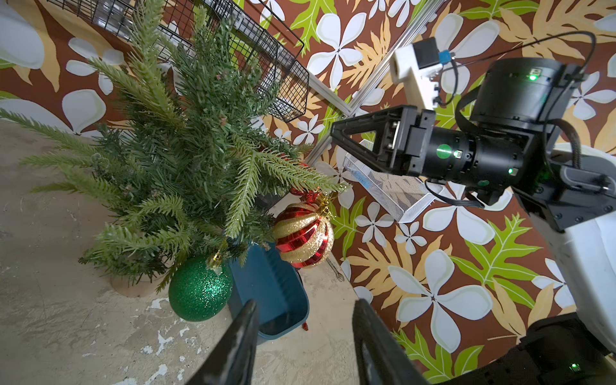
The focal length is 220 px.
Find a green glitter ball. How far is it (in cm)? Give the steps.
Location: (200, 290)
Opposite edges: (171, 280), (228, 300)
Span in the image = √((228 - 171)² + (300 - 280)²) = 60 px
Actual span ≈ 5.3 cm
Depth = focal length · actual span / span in the image = 220 · 5.3 / 60 = 19.4 cm
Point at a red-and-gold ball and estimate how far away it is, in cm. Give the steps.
Location: (302, 229)
Opposite edges: (275, 239), (332, 229)
Span in the image = √((332 - 275)² + (239 - 229)²) = 58 px
Actual span ≈ 6.6 cm
Depth = focal length · actual span / span in the image = 220 · 6.6 / 58 = 25.0 cm
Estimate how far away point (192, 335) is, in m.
0.363
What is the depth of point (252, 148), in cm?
22.6
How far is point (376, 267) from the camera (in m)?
0.777
